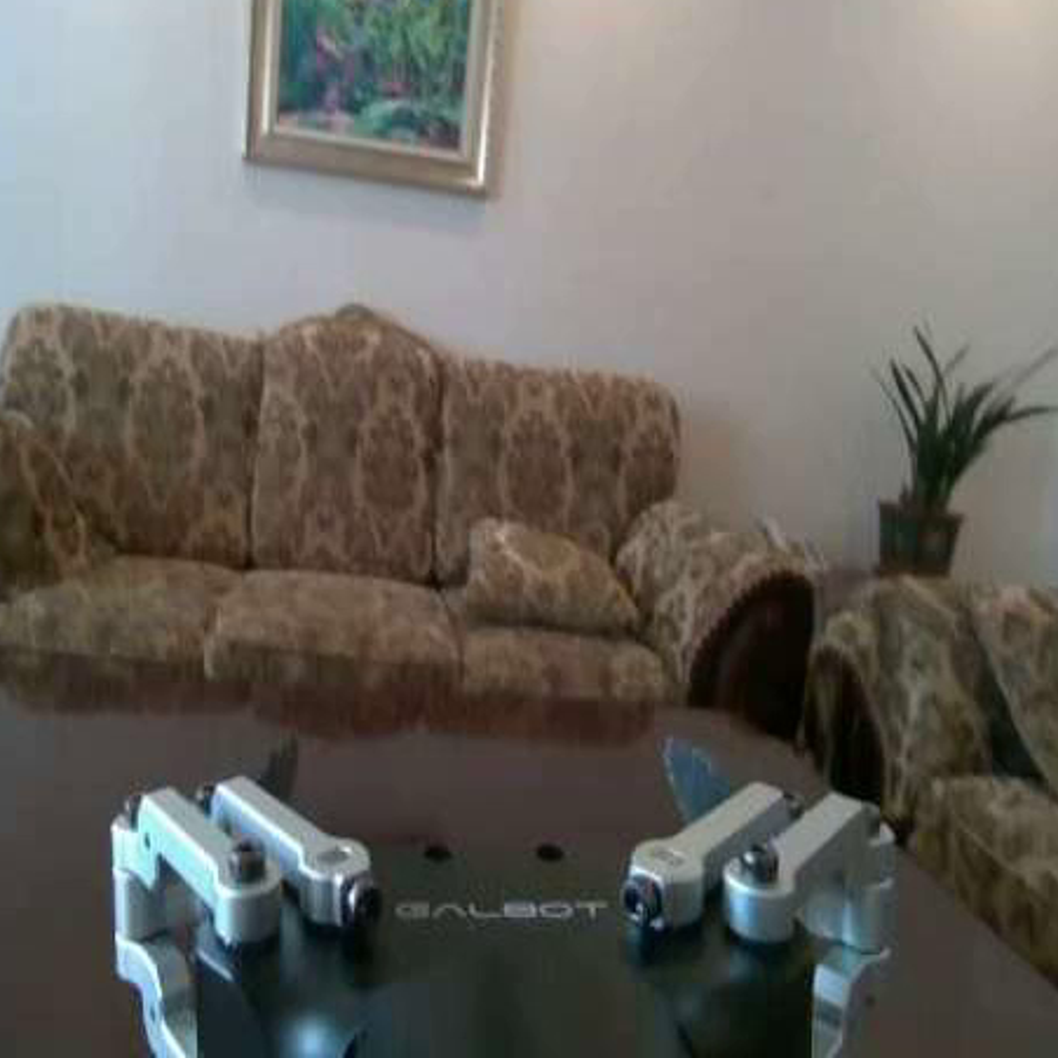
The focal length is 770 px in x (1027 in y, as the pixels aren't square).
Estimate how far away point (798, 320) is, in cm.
269.4
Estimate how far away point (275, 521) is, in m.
2.24
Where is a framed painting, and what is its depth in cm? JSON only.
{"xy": [374, 24], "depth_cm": 245.3}
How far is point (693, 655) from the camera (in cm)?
176.3
